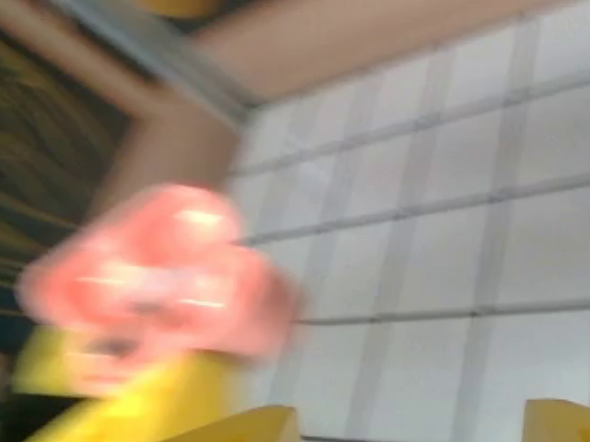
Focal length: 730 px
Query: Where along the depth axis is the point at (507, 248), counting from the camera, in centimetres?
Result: It's 54.3 centimetres away.
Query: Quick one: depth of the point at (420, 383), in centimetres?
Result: It's roughly 54.5 centimetres from the lens.
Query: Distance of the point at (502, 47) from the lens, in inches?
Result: About 25.9 inches from the camera.
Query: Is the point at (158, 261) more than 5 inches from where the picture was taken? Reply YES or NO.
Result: YES.
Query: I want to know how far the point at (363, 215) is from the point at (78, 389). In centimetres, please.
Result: Roughly 49.3 centimetres in a straight line.
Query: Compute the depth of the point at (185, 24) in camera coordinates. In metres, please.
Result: The depth is 0.900 metres.
